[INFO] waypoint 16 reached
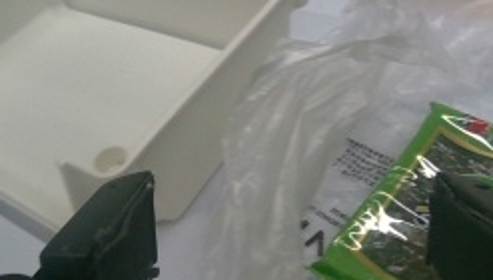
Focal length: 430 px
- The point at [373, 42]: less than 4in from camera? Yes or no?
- No.
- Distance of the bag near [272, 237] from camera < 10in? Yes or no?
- Yes.
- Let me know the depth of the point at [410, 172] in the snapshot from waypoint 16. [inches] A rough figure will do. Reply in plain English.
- Approximately 9in.
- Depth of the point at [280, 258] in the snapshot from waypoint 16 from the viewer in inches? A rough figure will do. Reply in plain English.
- The camera is 6in from the point at [280, 258] in the snapshot from waypoint 16.
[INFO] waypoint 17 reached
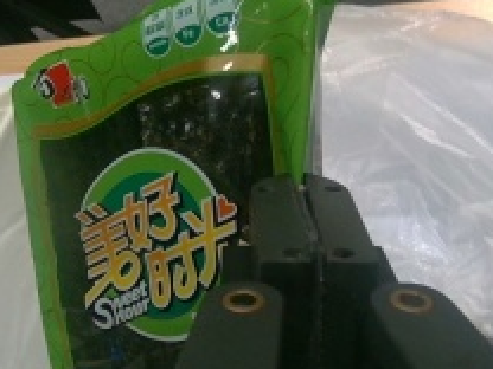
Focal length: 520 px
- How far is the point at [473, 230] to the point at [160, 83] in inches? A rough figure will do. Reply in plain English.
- Approximately 7in.
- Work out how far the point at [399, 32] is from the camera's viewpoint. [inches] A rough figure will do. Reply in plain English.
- That's 9in.
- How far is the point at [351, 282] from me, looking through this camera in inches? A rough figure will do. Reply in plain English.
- Depth: 3in.
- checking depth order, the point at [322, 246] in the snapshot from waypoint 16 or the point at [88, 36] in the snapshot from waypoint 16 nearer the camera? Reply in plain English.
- Looks like the point at [322, 246] in the snapshot from waypoint 16.
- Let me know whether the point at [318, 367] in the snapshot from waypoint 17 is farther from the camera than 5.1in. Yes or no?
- No.
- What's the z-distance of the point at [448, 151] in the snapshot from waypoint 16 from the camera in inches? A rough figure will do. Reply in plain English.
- About 9in.
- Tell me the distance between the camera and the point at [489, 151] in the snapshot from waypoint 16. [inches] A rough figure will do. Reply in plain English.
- I'd say 9in.
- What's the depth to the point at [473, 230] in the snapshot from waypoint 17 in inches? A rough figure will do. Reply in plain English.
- Its depth is about 9in.
